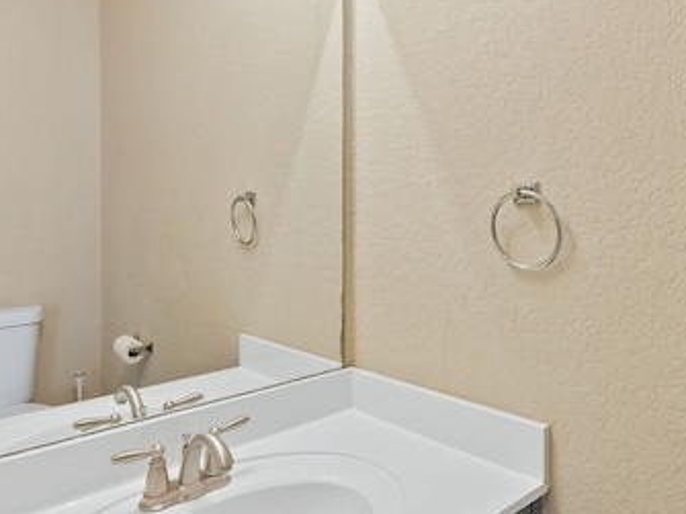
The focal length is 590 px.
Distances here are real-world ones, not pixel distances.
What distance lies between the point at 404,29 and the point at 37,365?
3.03ft

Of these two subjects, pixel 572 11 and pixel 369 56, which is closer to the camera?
pixel 572 11

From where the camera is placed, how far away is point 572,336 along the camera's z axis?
0.94 m

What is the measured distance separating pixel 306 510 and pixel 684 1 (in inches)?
41.1

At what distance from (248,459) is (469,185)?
2.18 feet

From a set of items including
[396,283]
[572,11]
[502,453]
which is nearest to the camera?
[572,11]

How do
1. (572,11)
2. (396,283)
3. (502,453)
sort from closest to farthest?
(572,11), (502,453), (396,283)

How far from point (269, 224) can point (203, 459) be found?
0.51 m

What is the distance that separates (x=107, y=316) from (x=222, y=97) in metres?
0.49

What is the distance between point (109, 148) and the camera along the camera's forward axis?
1.16 metres

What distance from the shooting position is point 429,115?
1.16 m

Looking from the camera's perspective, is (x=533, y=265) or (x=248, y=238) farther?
(x=248, y=238)

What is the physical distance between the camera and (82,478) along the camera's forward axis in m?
1.09

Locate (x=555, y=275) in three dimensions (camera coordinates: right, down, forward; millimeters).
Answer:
(360, 31, 956)

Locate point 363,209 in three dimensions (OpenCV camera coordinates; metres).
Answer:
(0.05, -0.11, 1.35)

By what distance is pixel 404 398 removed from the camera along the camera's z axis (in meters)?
1.25

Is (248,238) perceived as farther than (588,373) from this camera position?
Yes

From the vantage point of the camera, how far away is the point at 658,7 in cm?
78

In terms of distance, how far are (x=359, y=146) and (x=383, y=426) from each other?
2.02ft

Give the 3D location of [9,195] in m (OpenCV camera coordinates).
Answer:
(-0.54, -0.11, 1.08)

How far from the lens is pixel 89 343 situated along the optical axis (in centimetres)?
118

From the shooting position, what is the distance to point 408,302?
125cm

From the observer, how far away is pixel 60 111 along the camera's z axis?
1.11 meters
